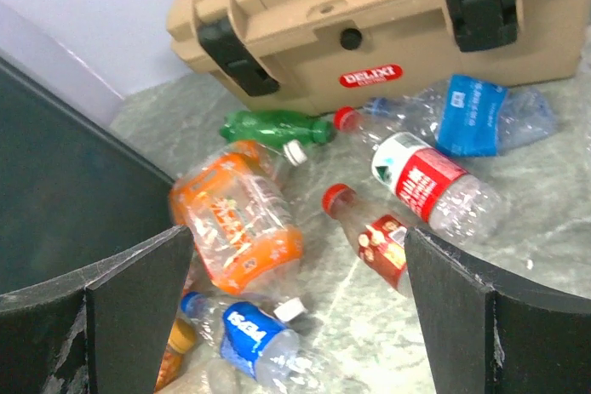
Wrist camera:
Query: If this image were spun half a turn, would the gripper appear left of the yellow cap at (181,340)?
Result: yes
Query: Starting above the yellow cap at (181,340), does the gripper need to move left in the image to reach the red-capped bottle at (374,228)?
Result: no
